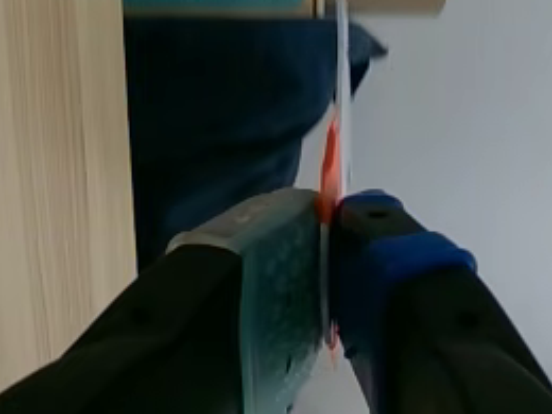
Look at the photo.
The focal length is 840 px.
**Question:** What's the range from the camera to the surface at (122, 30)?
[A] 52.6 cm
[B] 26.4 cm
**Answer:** [A] 52.6 cm

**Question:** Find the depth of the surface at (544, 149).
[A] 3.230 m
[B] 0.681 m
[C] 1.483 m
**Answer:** [C] 1.483 m

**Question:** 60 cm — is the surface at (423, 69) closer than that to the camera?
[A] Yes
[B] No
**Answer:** [B] No

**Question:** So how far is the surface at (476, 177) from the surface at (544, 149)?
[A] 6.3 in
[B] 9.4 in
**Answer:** [A] 6.3 in

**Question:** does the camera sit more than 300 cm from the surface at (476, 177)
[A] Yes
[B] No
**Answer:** [B] No

